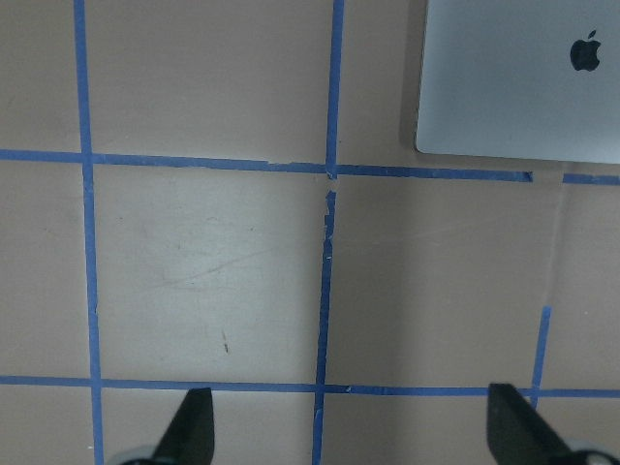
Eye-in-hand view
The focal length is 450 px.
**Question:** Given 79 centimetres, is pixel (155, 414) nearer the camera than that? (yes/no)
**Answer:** yes

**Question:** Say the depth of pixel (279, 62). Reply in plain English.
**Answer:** From the viewpoint of this photo, pixel (279, 62) is 43.2 centimetres away.

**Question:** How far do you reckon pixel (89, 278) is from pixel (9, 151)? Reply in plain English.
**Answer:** distance from pixel (89, 278) to pixel (9, 151) is roughly 14.6 centimetres

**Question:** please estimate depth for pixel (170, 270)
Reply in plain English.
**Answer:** The camera sees pixel (170, 270) at a depth of 46.7 centimetres.

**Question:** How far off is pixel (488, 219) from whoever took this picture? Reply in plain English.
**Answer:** In this image, the depth of pixel (488, 219) is roughly 46.7 centimetres.

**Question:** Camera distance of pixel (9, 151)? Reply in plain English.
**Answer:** In this image, the depth of pixel (9, 151) is roughly 43.9 centimetres.

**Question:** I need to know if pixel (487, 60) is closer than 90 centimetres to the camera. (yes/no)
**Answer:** yes

